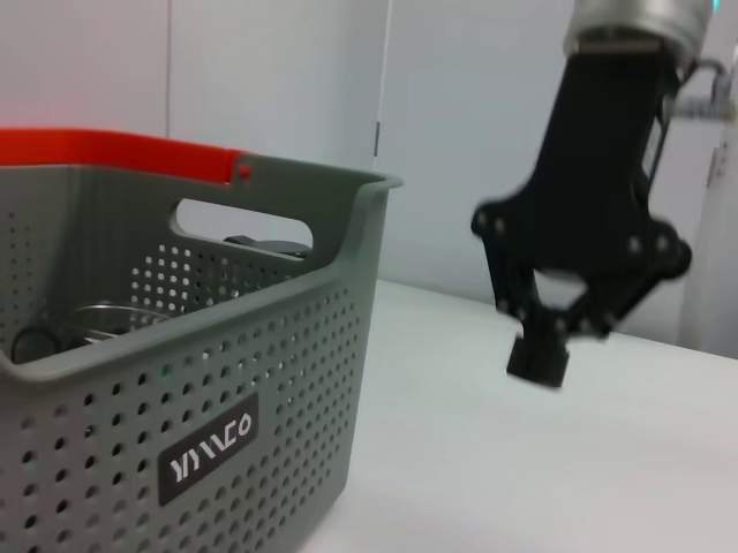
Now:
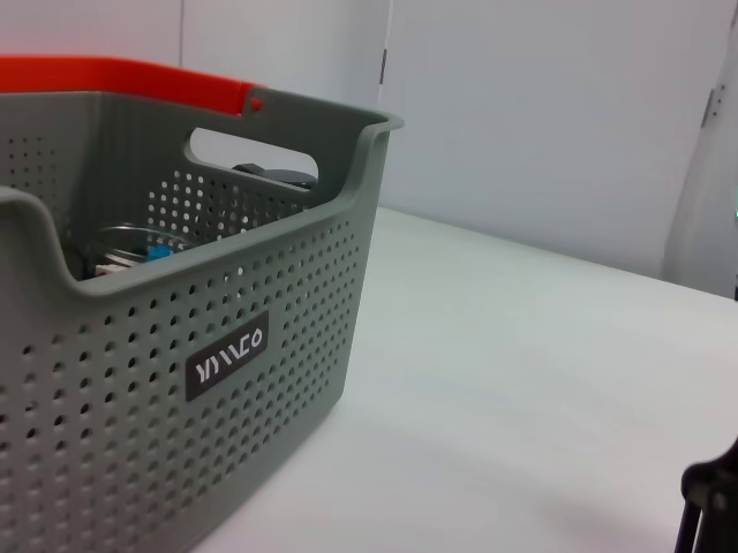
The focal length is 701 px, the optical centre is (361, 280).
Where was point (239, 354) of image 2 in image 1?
[224, 445]
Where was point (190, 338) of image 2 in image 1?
[163, 428]
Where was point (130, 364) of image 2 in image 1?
[88, 464]
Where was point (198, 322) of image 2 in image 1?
[173, 408]
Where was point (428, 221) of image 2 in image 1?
[429, 292]
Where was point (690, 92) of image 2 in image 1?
[692, 152]
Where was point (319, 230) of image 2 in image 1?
[315, 300]
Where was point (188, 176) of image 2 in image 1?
[174, 250]
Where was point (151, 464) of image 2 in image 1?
out of view
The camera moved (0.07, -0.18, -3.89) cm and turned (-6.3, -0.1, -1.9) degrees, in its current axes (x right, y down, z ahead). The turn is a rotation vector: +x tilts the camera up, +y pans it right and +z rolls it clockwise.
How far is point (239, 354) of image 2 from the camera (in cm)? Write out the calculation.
Same point in image 1: (224, 445)
Lens distortion: small
Without the rotation = (224, 445) rotated by (6.3, 0.1, 1.9) degrees = (224, 361)
Parallax in x = 224 − 239 = -15 px
Pixels from centre = 224 − 361 = -137 px
Depth = (focal length × move right − pixels from centre × move ahead) ÷ parallax = (701 × 0.07 − (-137) × (-3.89)) ÷ (-15) = (49.07 − 532.93) ÷ (-15) = -483.86 ÷ (-15) = 32.3 cm
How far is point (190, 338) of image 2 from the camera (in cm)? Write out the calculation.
Same point in image 1: (163, 428)
Lens distortion: small
Without the rotation = (163, 428) rotated by (6.3, 0.1, 1.9) degrees = (164, 342)
Parallax in x = 164 − 190 = -26 px
Pixels from centre = 164 − 361 = -197 px
Depth = (focal length × move right − pixels from centre × move ahead) ÷ parallax = (701 × 0.07 − (-197) × (-3.89)) ÷ (-26) = (49.07 − 766.33) ÷ (-26) = -717.26 ÷ (-26) = 27.6 cm
